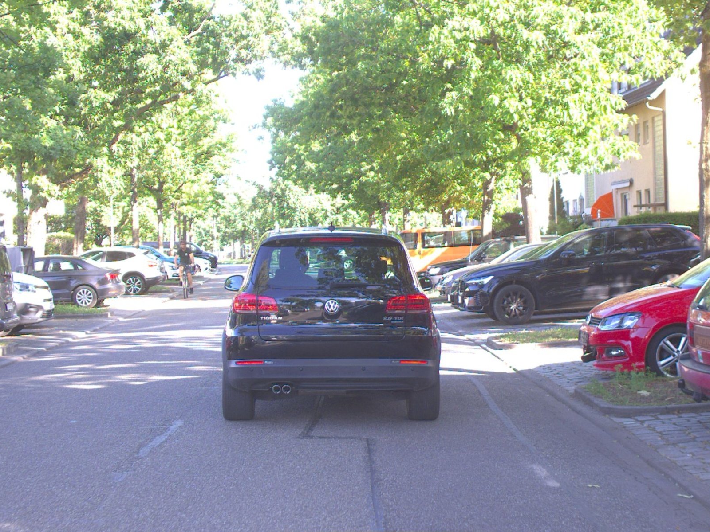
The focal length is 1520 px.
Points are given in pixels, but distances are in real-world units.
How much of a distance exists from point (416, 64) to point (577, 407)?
91.6 ft

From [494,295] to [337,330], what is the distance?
15.4 meters

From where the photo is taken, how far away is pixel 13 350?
80.4 feet

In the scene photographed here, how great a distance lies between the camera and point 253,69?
43.7 m

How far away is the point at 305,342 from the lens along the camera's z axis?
38.9 ft

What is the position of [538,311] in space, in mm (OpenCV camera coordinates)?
(3314, 813, 27376)

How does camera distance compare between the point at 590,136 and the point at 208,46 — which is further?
the point at 208,46

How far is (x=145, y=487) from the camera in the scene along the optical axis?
990 cm

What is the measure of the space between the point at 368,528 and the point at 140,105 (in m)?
42.2

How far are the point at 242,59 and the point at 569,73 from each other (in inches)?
378

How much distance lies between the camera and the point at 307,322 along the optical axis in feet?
39.0

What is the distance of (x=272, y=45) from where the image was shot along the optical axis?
43693 mm

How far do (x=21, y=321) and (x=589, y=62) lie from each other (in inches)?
663

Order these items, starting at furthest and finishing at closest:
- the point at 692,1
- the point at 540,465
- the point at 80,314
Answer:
the point at 80,314 > the point at 692,1 > the point at 540,465

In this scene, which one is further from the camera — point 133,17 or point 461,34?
point 133,17

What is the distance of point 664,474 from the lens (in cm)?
1076

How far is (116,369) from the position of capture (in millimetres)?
20806

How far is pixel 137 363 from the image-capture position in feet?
70.4

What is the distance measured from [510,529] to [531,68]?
2908 cm

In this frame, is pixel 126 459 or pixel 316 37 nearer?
pixel 126 459

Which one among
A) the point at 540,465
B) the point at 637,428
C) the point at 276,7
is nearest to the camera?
the point at 540,465

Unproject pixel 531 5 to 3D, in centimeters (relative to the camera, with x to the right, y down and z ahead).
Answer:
(458, -672, 3932)

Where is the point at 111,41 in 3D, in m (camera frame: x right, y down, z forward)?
(-6.85, -6.28, 42.83)
